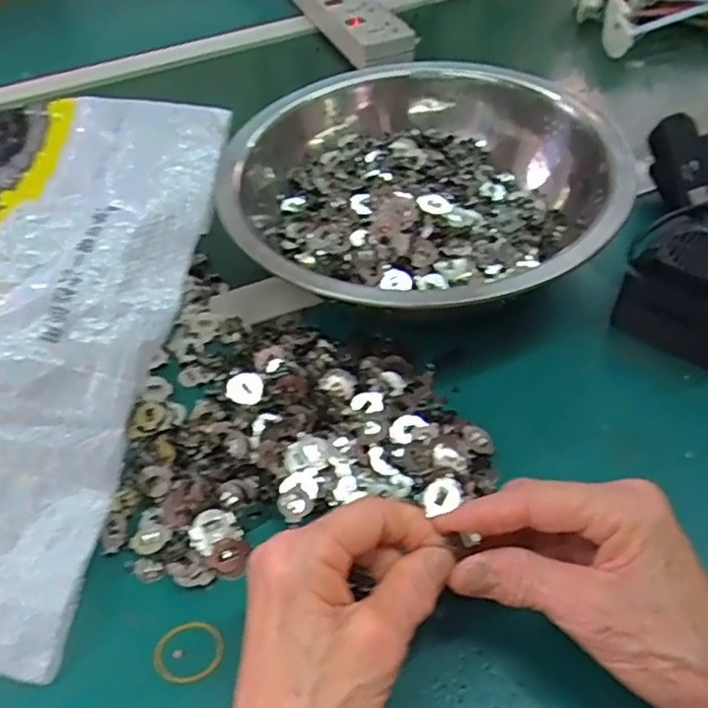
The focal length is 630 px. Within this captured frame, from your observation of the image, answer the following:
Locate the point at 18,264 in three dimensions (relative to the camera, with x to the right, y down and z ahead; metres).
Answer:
(-0.167, -0.044, 0.312)

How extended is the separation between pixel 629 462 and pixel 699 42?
1.869ft

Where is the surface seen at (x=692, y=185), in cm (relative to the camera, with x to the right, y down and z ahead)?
(24.0, -11.9, 44.5)

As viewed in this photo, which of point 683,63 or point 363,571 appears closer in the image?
point 363,571

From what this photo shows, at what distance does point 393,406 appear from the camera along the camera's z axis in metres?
0.36

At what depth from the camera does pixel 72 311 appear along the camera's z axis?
11.77 inches

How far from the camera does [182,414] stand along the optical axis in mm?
377

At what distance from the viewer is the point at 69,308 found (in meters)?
0.30

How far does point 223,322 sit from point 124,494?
13.1 centimetres

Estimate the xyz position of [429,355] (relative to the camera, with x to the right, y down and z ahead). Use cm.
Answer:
(4.8, 0.1, 39.8)

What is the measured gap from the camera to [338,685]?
0.21 metres

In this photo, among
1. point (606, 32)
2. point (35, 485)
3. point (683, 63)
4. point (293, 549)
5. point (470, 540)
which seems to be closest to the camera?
point (293, 549)

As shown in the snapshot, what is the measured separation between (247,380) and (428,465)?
12.0 cm

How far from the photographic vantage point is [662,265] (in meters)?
0.36

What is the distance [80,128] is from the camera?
1.282ft

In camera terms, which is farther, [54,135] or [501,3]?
[501,3]

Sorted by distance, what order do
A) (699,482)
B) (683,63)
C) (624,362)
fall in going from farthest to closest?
1. (683,63)
2. (624,362)
3. (699,482)

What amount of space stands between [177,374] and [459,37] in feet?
2.13

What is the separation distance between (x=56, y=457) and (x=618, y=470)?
0.30m

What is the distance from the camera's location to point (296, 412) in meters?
0.35

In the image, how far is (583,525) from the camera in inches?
9.52

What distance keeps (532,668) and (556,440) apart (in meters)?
0.14

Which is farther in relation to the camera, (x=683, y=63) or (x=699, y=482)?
(x=683, y=63)
